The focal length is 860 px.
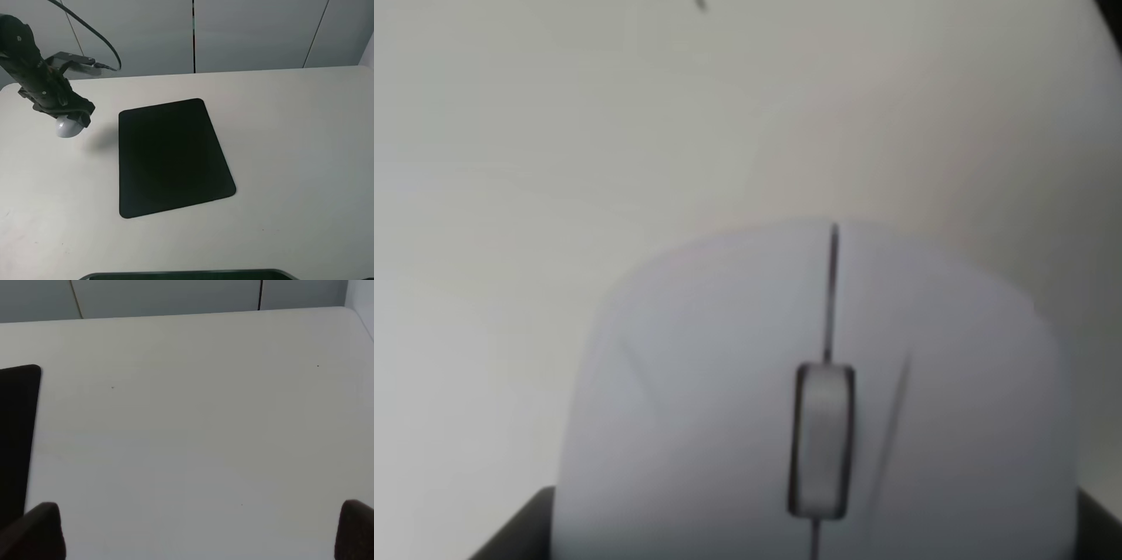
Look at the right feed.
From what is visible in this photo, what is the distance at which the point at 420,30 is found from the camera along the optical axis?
0.193 metres

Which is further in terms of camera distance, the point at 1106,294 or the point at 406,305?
the point at 406,305

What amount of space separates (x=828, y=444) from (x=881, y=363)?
0.41 inches

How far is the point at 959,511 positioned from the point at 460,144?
0.481 feet

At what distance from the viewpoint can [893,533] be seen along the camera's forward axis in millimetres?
90

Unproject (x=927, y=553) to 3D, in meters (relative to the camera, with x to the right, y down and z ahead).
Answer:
(0.019, 0.028, 0.090)

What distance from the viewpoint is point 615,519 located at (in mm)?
91

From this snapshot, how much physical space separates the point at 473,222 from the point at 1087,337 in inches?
5.40

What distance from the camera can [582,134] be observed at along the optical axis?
0.628 ft

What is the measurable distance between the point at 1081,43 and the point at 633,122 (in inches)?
3.70

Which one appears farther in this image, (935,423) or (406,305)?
(406,305)

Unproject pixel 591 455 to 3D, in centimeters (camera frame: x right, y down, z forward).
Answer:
(-1.7, 1.9, 9.4)

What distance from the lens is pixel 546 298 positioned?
0.198 m

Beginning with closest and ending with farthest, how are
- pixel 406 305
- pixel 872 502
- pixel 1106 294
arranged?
1. pixel 872 502
2. pixel 1106 294
3. pixel 406 305

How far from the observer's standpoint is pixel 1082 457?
0.188 meters

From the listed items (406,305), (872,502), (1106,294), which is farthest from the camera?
(406,305)

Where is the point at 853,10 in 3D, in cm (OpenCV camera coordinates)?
(2.2, -5.5, 18.0)

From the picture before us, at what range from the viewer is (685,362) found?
0.093 m

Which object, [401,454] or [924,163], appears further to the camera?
[401,454]

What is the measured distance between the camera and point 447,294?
0.201 meters

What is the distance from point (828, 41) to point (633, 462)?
117 millimetres

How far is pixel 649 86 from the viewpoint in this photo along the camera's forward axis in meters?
0.188
